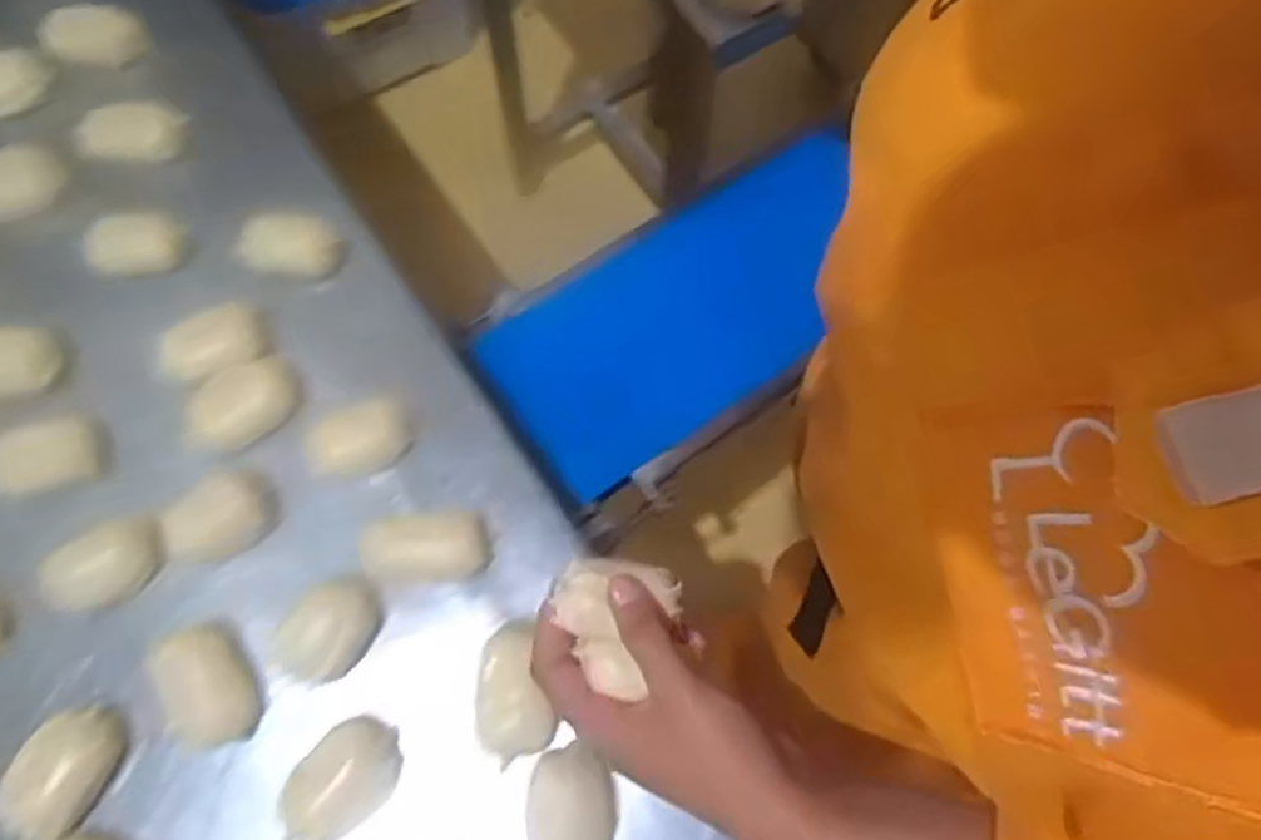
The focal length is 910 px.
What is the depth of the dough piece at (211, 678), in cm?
51.3
